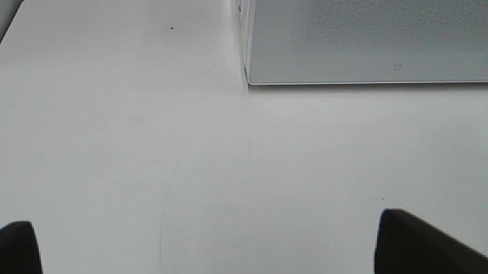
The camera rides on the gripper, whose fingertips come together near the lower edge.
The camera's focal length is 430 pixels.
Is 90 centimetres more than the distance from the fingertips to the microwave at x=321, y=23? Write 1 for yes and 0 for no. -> 1
